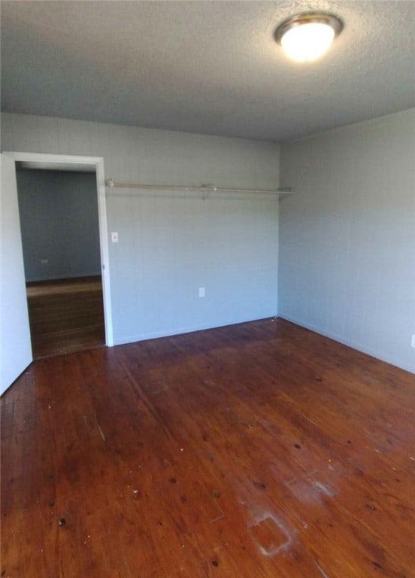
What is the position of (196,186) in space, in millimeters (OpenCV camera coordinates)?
(-133, -1254, 4191)

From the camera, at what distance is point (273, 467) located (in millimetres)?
2062

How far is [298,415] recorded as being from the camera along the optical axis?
8.55 ft

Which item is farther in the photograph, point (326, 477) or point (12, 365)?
point (12, 365)

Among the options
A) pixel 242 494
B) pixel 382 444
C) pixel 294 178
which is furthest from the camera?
pixel 294 178

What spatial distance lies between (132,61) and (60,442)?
2500 millimetres

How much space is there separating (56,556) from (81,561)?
0.12 meters

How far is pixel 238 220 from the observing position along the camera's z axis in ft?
15.0

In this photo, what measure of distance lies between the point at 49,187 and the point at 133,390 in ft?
21.7

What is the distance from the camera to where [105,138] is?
3625mm

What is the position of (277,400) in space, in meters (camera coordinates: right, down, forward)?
(0.58, 0.92, 2.82)

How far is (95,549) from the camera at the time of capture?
5.09 feet

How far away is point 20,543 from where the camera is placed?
1582 mm

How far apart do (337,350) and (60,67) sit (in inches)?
141

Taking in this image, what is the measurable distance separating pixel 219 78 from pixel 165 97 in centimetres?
58

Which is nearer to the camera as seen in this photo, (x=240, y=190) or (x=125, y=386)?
(x=125, y=386)

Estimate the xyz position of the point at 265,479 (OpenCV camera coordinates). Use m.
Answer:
(0.34, 1.09, 1.97)

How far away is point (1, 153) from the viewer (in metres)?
3.11

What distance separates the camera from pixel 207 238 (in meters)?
4.37

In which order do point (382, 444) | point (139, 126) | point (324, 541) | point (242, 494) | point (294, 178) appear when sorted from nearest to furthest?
1. point (324, 541)
2. point (242, 494)
3. point (382, 444)
4. point (139, 126)
5. point (294, 178)

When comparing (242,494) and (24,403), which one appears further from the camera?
(24,403)

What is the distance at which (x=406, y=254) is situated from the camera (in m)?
3.21

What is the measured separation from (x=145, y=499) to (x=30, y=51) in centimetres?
262
